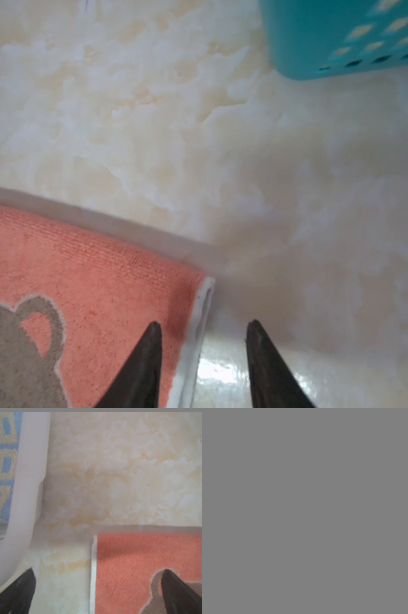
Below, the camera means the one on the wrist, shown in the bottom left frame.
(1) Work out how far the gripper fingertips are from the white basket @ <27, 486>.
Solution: Something like 7 cm.
